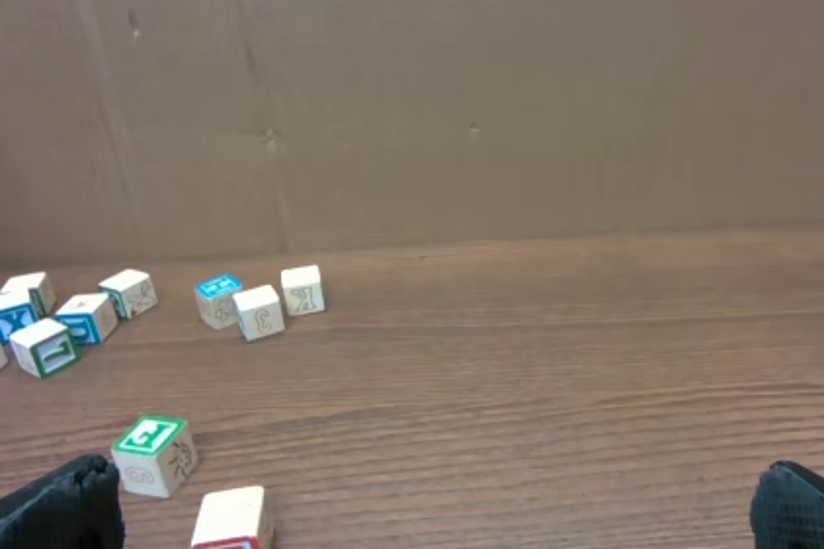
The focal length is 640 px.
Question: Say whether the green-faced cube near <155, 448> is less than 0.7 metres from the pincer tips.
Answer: yep

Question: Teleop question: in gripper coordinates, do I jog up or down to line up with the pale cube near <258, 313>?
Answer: For pointing at the pale cube near <258, 313>, the required vertical shift in the gripper's own frame is down.

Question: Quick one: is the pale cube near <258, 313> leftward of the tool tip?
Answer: yep

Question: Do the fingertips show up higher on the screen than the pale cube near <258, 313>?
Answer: Nope.

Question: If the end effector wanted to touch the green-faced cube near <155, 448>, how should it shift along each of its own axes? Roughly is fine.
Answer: Move the gripper 0.16 metres to the left, 0.16 metres down and 0.19 metres forward.

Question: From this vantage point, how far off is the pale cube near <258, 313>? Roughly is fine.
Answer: It's roughly 0.48 metres from the lens.

